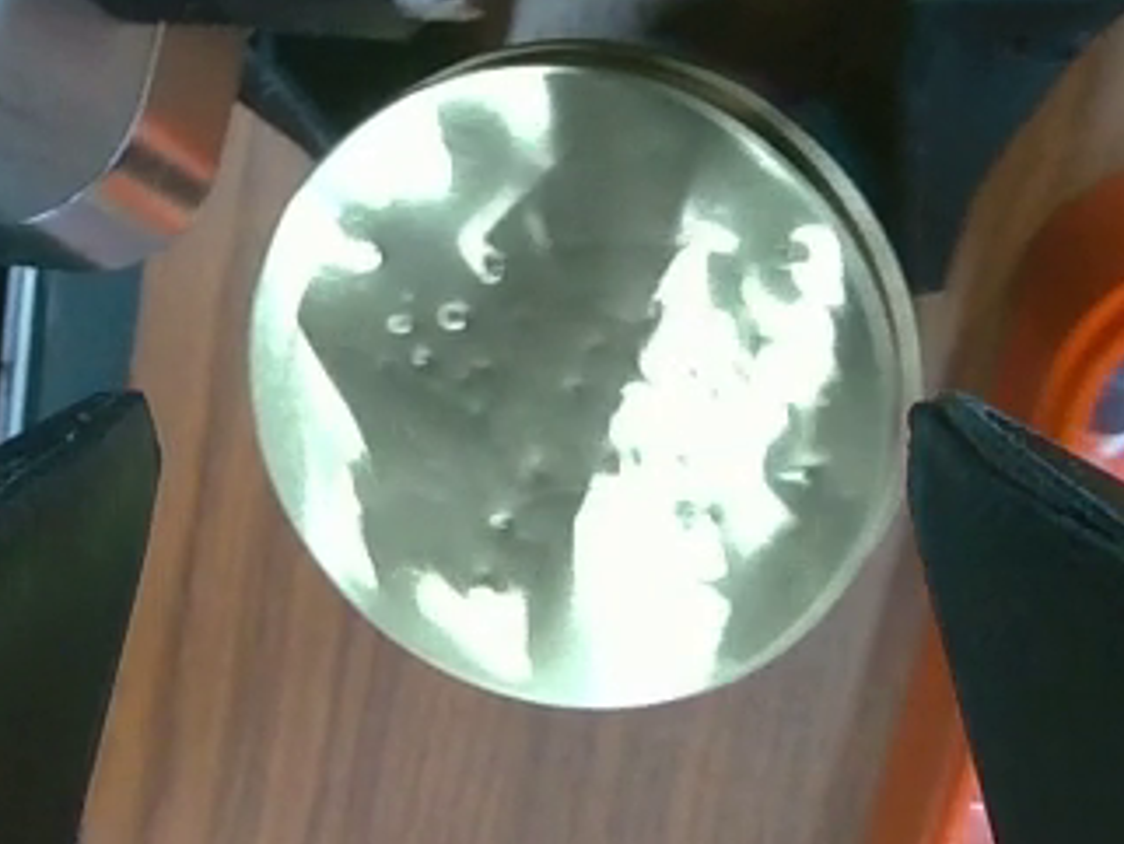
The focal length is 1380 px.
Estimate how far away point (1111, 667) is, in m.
0.10
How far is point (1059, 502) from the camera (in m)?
0.11
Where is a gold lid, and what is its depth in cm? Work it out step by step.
Location: (590, 365)
Edges: (348, 138), (821, 611)
Size in pixels = sqrt((821 - 348)**2 + (611 - 138)**2) = 669 px
Real size ~ 8.0 cm
Distance = focal length * real size / size in pixels = 1380 * 8.0 / 669 = 16.5 cm
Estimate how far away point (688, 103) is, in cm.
15.6
